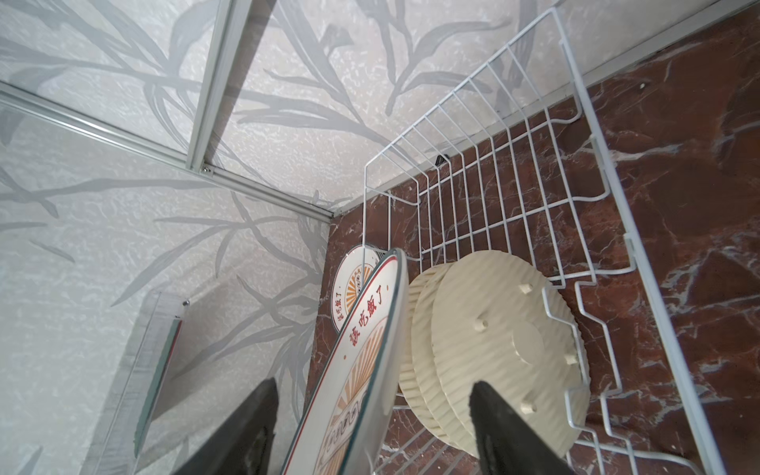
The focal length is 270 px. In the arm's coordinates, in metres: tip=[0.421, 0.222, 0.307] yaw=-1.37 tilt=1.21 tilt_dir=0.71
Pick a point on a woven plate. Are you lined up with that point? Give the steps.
Woven plate: pixel (500, 343)
Going straight down, the gripper lands at: (613, 393)
Error right in the image ≈ -0.040 m
Error up in the image ≈ 0.036 m
Image right, in the arm's axes = (cos(yaw), sin(yaw)) = (cos(-1.37), sin(-1.37)) = (0.199, -0.980)
Image up, in the arm's axes = (-sin(yaw), cos(yaw)) = (0.980, 0.199)
Move = error right × image right + error up × image up = -0.040 × (0.199, -0.980) + 0.036 × (0.980, 0.199) = (0.027, 0.046) m
Target = tip + move = (0.421, 0.222) + (0.027, 0.046) = (0.448, 0.268) m
Distance to move = √(0.027² + 0.046²) = 0.053 m
Lined up (within 0.02 m)? 0.053 ≥ 0.02, so no
